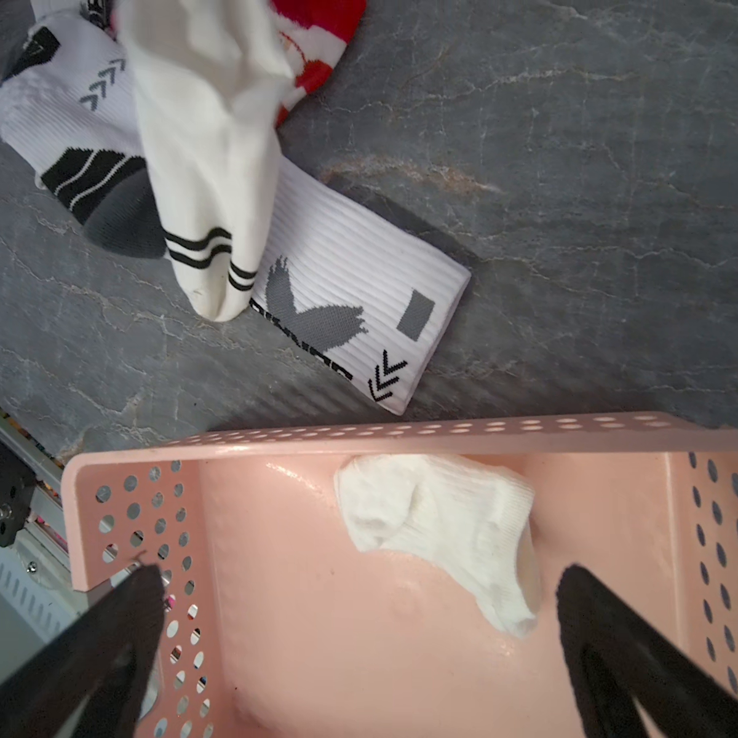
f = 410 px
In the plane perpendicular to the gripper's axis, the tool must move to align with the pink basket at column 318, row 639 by 24 mm to the left and 169 mm down.
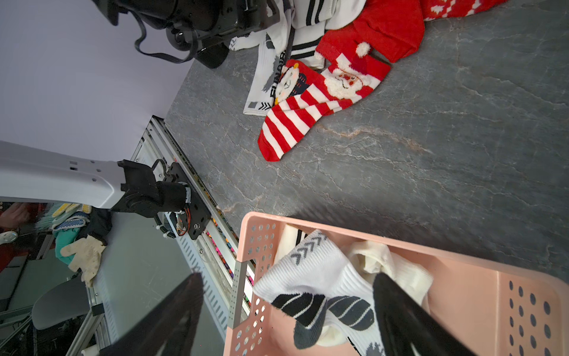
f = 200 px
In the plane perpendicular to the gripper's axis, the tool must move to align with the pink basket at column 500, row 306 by 212 mm to the right and 110 mm down.
